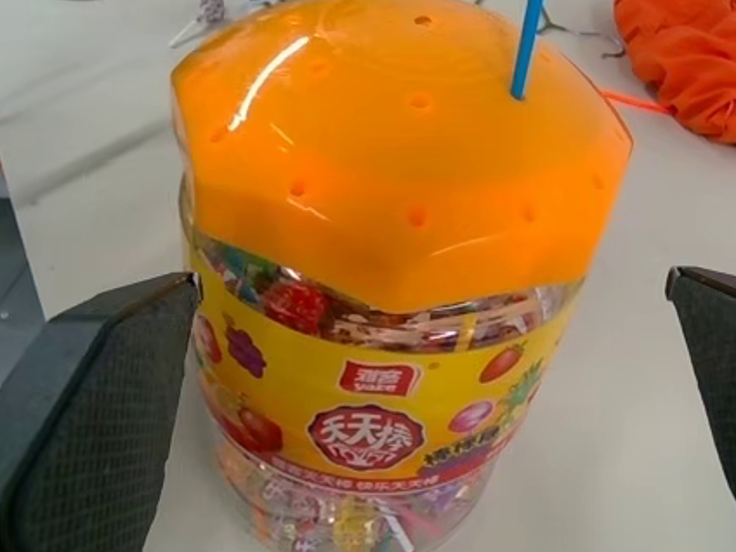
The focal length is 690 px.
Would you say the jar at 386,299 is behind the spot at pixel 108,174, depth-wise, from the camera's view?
nope
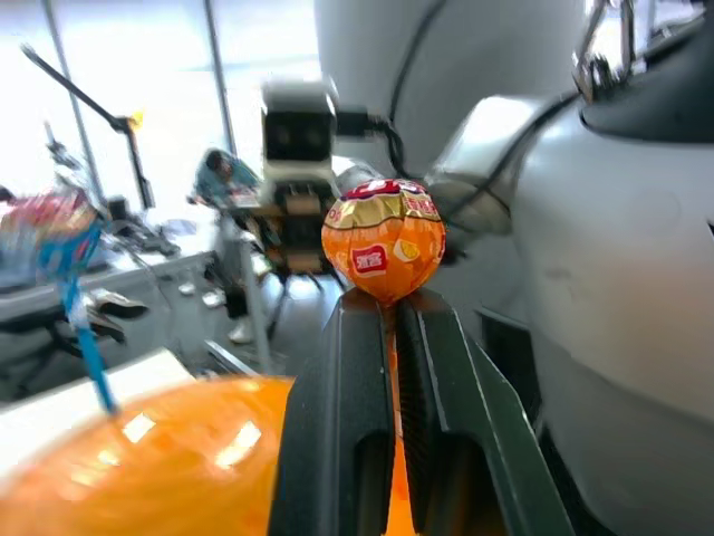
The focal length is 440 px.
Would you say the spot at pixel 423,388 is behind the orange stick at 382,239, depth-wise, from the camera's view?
nope
